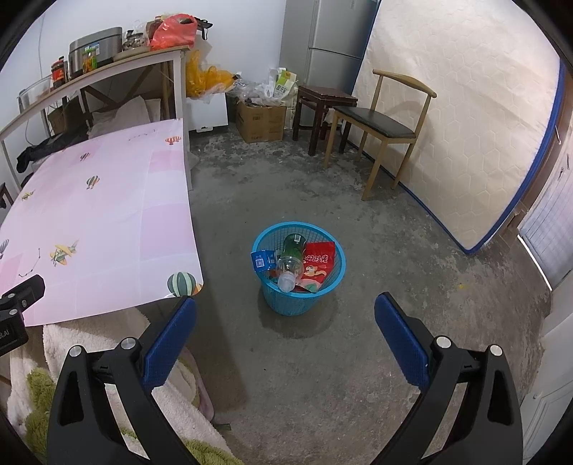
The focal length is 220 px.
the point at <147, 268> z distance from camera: 8.3 in.
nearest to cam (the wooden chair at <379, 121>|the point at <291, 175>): The wooden chair at <379, 121>.
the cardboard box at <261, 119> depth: 54.5 in.
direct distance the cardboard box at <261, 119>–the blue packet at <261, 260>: 48.6 in.
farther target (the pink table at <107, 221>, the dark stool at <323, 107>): The dark stool.
